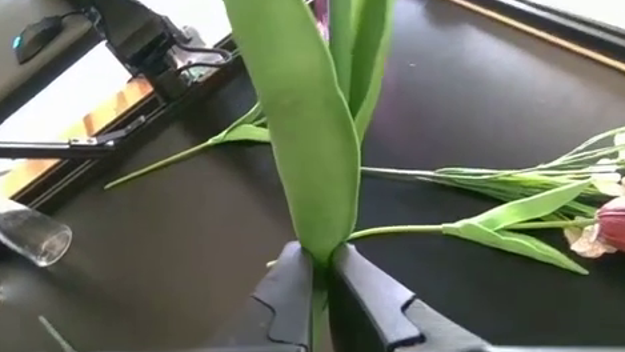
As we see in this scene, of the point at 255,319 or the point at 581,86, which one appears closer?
the point at 255,319

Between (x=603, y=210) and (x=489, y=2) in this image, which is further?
(x=489, y=2)

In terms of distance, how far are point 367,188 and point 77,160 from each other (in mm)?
462

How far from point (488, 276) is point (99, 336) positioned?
402mm

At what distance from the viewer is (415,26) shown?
1.896 ft

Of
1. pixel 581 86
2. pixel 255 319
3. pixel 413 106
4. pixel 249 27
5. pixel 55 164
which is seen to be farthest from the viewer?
pixel 55 164

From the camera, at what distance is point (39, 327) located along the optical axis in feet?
1.64

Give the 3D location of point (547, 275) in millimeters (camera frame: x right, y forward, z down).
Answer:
(181, 341, 77)

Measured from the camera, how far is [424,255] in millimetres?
385

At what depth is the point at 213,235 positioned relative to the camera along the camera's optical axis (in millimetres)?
486

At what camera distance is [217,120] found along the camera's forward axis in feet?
2.01

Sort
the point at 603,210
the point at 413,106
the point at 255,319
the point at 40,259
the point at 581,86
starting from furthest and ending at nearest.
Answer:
the point at 40,259 → the point at 413,106 → the point at 581,86 → the point at 603,210 → the point at 255,319

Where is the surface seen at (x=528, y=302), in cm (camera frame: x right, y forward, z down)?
(16.4, 33.5, 9.6)

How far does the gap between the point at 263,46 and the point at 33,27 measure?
98.7cm

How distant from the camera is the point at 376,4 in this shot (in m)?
0.11

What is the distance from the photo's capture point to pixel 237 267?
447mm

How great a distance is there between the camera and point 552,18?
475 mm

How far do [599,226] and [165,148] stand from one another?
0.52m

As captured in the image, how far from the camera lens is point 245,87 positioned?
635mm

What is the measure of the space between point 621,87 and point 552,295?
217mm

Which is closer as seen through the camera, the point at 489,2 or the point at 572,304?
the point at 572,304

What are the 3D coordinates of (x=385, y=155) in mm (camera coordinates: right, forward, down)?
(77, 467, -22)

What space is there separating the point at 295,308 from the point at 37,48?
3.321 ft
